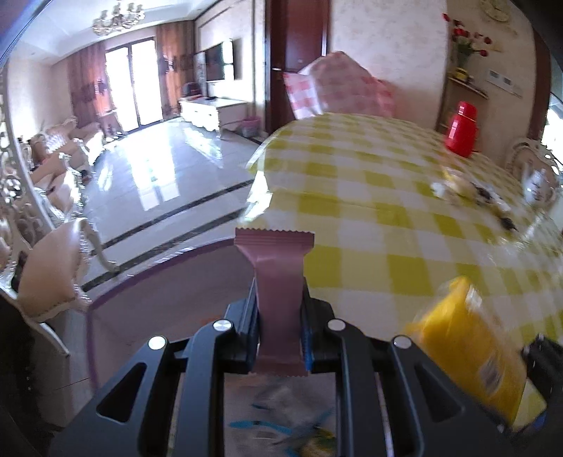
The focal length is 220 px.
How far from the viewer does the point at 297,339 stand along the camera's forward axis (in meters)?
0.091

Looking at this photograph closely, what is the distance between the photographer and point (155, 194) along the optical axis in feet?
5.834

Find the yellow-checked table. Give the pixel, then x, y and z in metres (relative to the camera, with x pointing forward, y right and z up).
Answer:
(369, 197), at (0.332, 0.147, 0.056)

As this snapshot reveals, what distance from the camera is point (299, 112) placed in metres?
1.189

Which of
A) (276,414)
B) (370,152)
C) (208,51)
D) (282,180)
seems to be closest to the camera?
(276,414)

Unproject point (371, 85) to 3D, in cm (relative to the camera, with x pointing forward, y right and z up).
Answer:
(114.4, 62.1, 99.5)

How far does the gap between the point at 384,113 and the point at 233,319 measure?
1603 mm

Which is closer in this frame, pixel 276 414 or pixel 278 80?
pixel 276 414

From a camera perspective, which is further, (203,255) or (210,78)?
(210,78)

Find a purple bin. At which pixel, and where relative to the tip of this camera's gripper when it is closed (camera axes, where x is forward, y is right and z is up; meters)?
[148, 292], offset (0.109, -0.174, -0.046)

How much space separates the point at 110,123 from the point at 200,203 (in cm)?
388.7

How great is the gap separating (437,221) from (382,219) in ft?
0.373

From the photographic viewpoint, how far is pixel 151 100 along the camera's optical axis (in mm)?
3481

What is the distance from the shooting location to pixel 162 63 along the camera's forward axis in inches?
122.09

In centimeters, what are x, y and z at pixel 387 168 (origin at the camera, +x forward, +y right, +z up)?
(42.7, 23.8, 14.1)

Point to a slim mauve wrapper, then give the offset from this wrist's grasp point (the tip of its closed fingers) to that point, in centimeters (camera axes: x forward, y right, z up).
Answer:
[278, 299], offset (-3.8, -0.1, 0.5)

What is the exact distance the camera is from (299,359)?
0.296 feet

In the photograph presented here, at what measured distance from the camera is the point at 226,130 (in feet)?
9.595

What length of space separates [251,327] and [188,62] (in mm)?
5482

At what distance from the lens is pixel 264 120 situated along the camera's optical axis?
2628 millimetres
